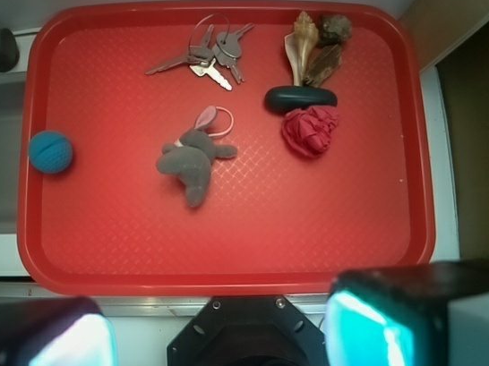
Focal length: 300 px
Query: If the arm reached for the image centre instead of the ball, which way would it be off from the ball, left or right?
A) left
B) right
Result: B
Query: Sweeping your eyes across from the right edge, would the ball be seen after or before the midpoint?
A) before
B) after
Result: B
